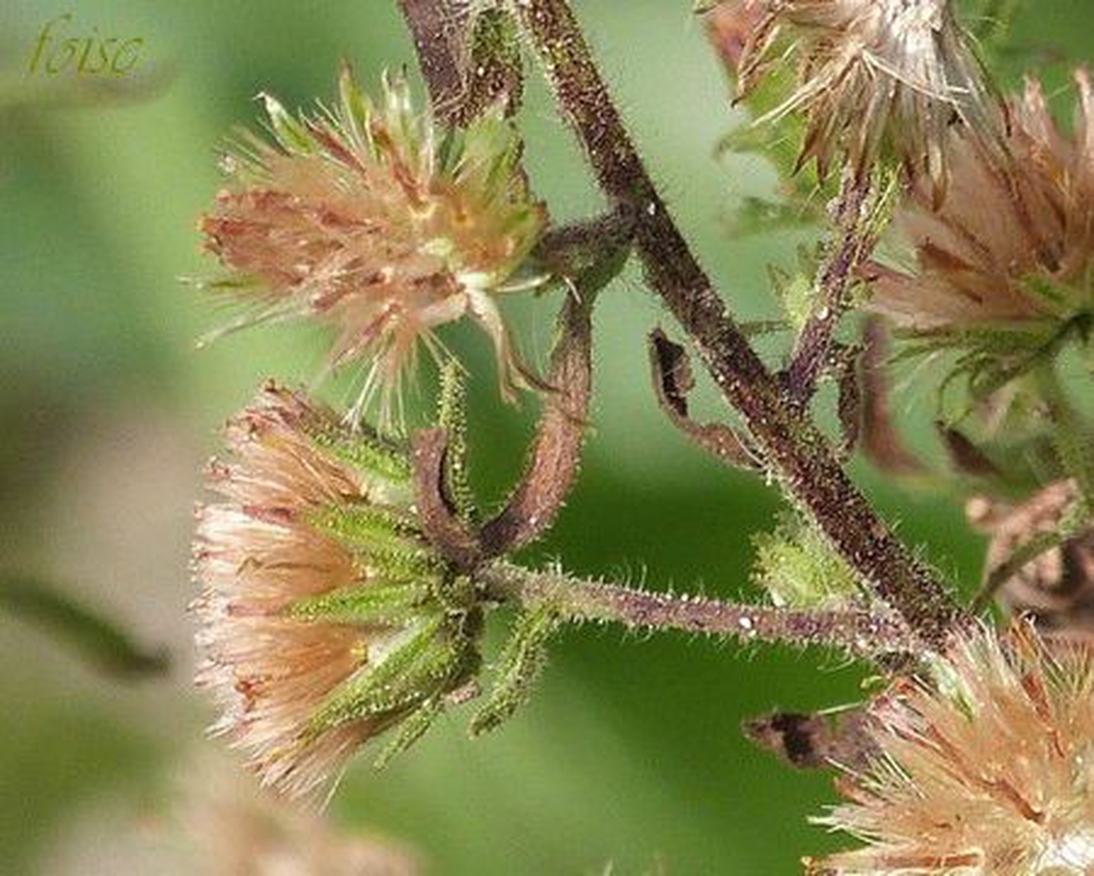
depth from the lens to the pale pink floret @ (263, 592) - 8.0 centimetres
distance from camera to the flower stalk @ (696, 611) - 7.9 centimetres
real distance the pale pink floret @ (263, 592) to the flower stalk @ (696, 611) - 1.1 centimetres
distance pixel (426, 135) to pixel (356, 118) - 0.2 centimetres
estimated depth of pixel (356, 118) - 7.4 centimetres
